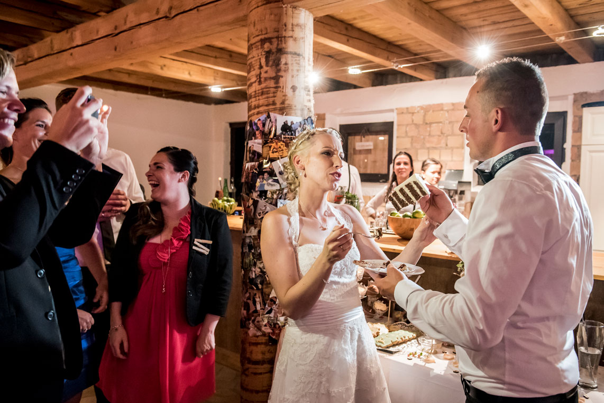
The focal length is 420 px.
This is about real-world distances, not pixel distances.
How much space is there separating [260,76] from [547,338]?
6.38ft

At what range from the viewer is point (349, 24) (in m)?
4.41

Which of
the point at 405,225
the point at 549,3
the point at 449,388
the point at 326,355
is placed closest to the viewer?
the point at 326,355

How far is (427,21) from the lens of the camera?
12.5 feet

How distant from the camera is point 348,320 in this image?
1.79m

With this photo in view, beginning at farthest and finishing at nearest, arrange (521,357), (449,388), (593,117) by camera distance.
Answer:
(593,117) → (449,388) → (521,357)

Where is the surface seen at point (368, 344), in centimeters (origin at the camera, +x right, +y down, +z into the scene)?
(29, 62, 181)

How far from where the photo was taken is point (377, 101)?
6.46 meters

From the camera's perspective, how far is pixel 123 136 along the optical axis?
7191 mm

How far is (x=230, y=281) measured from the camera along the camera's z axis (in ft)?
7.54

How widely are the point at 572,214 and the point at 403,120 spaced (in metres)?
5.24

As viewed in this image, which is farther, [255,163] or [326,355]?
[255,163]

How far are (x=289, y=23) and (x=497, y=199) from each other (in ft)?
5.74

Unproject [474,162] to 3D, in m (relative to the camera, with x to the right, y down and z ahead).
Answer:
(2.32, -0.52, 5.61)

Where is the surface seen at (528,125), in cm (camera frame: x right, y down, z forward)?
(69, -23, 127)

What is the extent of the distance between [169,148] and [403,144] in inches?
176

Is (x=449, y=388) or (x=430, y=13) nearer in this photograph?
(x=449, y=388)

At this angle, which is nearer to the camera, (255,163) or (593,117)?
(255,163)

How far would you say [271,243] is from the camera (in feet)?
5.62

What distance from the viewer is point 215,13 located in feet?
9.65

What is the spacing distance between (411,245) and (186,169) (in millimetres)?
1319

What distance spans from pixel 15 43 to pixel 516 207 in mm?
6074

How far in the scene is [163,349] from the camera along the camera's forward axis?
6.94ft
